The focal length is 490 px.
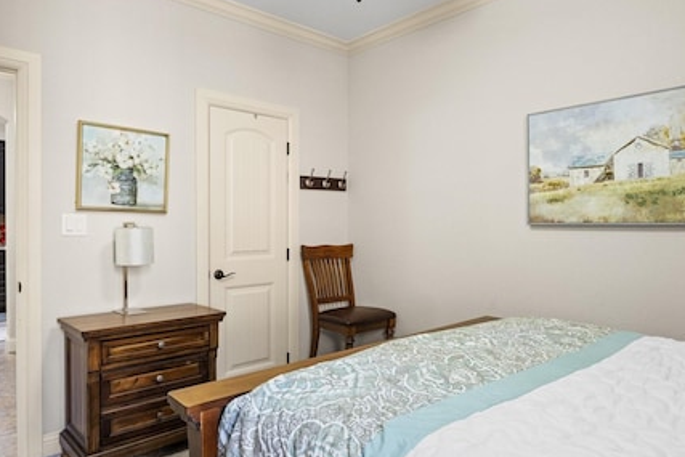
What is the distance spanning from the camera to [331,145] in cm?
404

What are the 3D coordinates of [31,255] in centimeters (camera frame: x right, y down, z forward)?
(-163, 14, 265)

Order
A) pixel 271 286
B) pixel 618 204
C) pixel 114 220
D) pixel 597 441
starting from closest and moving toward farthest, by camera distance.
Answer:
pixel 597 441
pixel 618 204
pixel 114 220
pixel 271 286

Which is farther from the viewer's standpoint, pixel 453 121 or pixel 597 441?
pixel 453 121

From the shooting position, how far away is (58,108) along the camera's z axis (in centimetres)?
275

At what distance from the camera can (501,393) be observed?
1.33m

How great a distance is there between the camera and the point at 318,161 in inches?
156

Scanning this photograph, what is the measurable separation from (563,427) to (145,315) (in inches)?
91.9

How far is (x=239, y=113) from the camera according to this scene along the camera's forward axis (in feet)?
11.5

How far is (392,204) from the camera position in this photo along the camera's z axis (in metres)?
3.76

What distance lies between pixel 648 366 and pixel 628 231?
3.72 feet

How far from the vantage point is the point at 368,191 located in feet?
13.0

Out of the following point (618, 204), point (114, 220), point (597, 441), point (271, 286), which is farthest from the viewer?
point (271, 286)

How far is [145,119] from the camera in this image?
3.05 meters

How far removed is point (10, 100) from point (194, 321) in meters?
3.75

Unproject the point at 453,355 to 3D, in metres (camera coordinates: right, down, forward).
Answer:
(0.38, 0.44, 1.67)

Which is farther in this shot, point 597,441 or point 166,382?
point 166,382

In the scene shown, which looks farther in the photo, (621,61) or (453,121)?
(453,121)

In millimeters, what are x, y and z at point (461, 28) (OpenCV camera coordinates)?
(807, -1357, 3262)

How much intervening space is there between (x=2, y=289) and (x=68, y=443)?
5.34 metres

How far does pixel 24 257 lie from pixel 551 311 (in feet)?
9.56

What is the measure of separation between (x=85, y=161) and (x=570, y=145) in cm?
273

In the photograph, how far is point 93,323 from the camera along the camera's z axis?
8.45 feet
